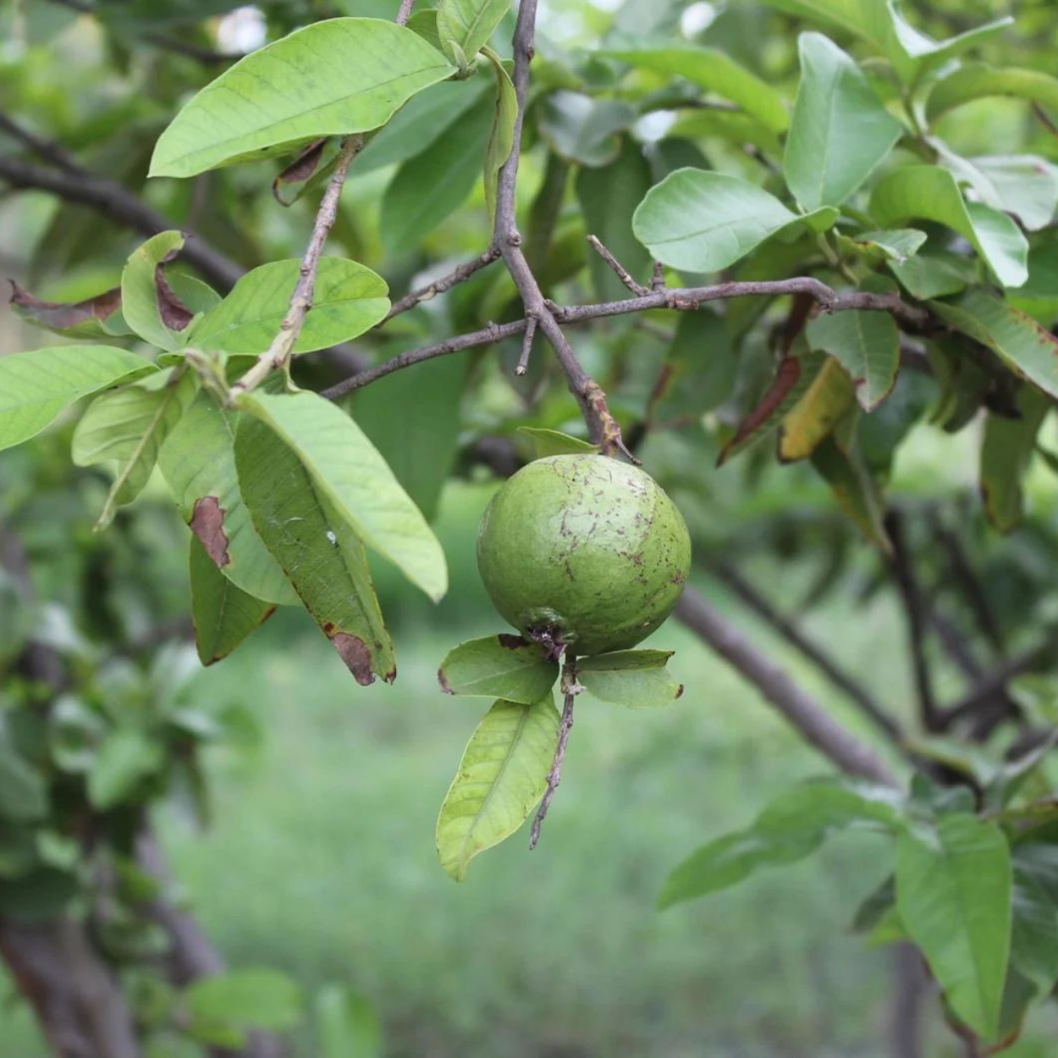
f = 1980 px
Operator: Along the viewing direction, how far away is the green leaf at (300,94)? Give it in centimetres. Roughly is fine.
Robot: Roughly 59 centimeters.
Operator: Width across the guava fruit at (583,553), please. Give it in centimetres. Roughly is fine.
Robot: Roughly 6 centimeters.
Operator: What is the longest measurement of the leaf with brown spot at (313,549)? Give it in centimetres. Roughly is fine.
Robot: Roughly 9 centimeters.
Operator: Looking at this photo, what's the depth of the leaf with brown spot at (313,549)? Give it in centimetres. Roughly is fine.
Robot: Roughly 58 centimeters.
